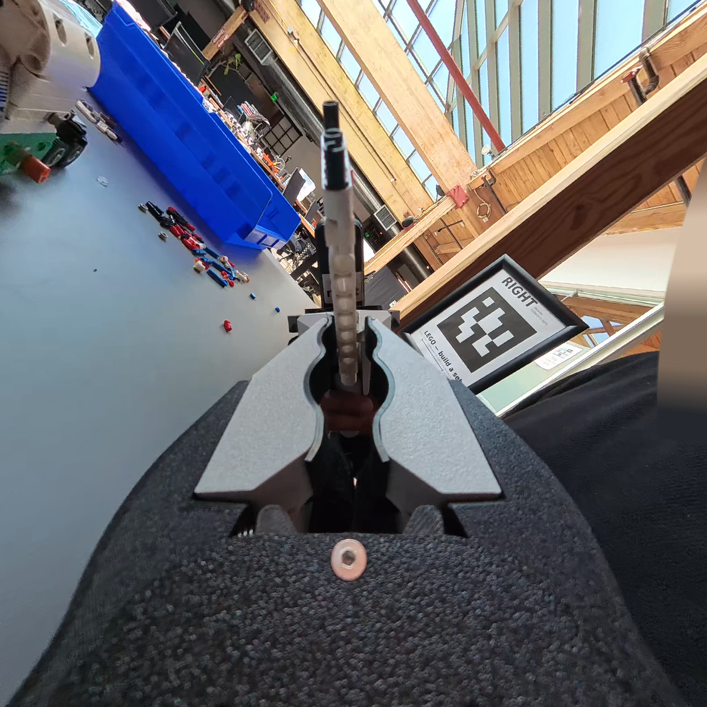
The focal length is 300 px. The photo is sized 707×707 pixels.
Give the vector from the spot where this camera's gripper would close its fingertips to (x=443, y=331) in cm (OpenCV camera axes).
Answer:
(21.5, -3.8, 55.7)

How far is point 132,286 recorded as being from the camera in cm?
21.0

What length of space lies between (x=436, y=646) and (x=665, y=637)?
0.191 meters

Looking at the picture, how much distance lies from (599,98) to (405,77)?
3.345m

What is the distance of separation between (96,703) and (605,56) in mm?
5336

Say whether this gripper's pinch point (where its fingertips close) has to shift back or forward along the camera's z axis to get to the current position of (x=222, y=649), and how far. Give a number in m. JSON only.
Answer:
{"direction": "back", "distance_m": 0.112}

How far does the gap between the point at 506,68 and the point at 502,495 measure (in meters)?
6.773

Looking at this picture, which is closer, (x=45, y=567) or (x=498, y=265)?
(x=45, y=567)

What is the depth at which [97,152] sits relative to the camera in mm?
297

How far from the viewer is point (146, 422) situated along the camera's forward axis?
15.1 centimetres

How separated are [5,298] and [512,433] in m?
0.212

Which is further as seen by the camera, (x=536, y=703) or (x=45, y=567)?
(x=45, y=567)

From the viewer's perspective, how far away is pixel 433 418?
0.270 ft

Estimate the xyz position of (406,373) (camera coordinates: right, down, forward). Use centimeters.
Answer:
(1.8, 0.7, 9.9)

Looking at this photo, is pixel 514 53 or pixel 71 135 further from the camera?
pixel 514 53

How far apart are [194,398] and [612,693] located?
0.203 meters

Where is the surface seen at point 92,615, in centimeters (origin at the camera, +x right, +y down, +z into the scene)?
(-4.1, 4.1, 4.7)

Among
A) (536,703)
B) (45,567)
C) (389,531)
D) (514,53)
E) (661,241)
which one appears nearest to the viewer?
(536,703)

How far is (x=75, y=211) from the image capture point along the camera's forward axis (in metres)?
0.212

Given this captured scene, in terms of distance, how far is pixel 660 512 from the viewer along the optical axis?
0.175 m

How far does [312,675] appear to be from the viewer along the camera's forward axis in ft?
0.127

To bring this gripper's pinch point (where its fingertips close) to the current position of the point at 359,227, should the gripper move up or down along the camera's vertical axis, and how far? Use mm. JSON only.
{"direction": "up", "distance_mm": 98}

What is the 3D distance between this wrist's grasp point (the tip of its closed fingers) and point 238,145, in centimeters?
61.0

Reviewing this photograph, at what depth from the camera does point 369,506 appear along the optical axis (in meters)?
0.249

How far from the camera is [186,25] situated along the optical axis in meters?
4.939

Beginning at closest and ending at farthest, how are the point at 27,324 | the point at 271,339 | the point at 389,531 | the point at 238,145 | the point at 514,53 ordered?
the point at 27,324, the point at 389,531, the point at 271,339, the point at 238,145, the point at 514,53

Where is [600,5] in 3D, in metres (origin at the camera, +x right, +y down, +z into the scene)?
(2.566, -3.609, 3.078)
